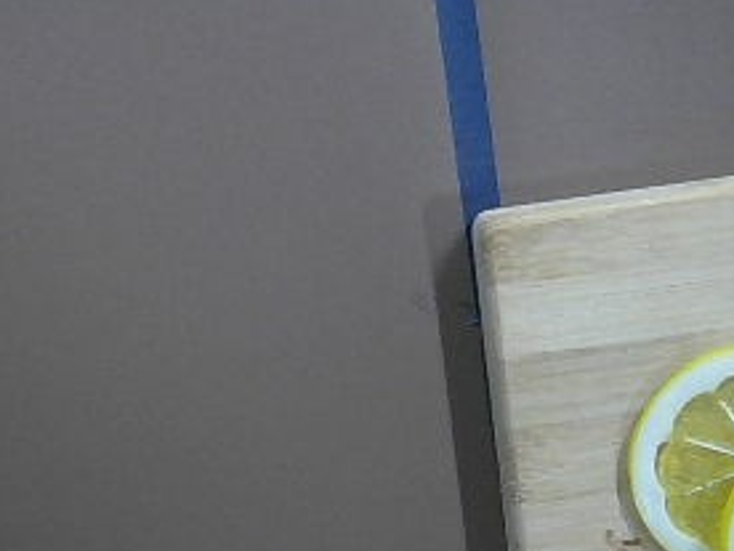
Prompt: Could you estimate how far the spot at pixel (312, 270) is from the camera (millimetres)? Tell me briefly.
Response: 321 millimeters, roughly.

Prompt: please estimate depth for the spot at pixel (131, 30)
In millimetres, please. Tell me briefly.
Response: Maybe 311 millimeters.

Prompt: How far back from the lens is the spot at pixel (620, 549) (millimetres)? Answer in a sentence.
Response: I'd say 319 millimeters.

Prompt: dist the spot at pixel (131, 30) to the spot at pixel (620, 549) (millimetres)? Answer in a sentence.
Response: My estimate is 181 millimeters.

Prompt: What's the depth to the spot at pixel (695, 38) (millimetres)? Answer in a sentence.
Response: That's 319 millimeters.

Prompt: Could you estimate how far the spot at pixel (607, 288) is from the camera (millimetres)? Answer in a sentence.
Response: The camera is 311 millimeters from the spot at pixel (607, 288).

